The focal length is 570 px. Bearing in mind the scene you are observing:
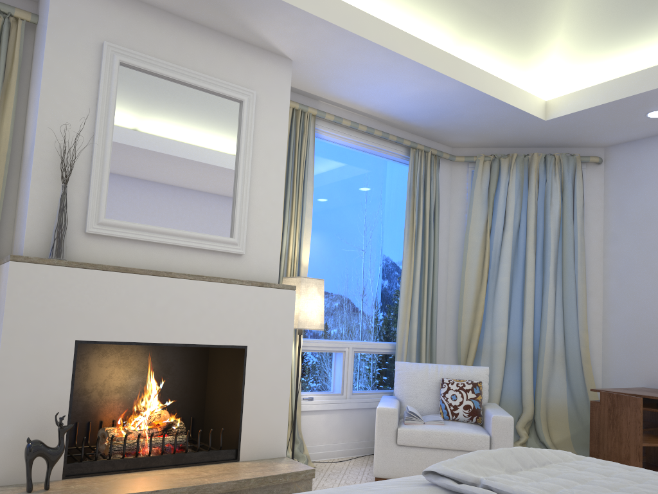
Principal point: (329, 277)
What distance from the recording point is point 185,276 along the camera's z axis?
113 inches

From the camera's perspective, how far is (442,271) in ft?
15.5

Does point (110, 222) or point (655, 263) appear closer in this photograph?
point (110, 222)

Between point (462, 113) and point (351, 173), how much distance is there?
909 mm

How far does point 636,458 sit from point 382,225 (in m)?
2.31

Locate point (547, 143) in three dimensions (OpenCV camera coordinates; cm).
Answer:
(178, -109, 464)

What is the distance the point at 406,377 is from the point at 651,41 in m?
2.64

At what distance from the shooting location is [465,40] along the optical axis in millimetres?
3662

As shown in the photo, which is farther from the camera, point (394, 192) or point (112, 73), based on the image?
point (394, 192)

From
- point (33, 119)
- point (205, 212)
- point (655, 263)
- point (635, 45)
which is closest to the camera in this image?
point (33, 119)

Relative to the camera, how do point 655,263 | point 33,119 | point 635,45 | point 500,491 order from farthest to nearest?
point 655,263
point 635,45
point 33,119
point 500,491

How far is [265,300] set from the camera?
10.3ft

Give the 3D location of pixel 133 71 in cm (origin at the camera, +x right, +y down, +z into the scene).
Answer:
(-98, -103, 285)

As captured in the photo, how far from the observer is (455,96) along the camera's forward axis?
383 cm

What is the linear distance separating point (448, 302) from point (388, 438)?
66.3 inches

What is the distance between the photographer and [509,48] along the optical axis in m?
3.82

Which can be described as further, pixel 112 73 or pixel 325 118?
pixel 325 118

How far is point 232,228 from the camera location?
3.14 m

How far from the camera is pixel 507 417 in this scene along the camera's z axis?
3301 millimetres

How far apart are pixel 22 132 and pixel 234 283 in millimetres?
1314

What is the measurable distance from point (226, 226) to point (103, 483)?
4.62ft

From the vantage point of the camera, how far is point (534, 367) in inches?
177

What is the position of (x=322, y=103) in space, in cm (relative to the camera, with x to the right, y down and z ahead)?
(-4, -124, 406)
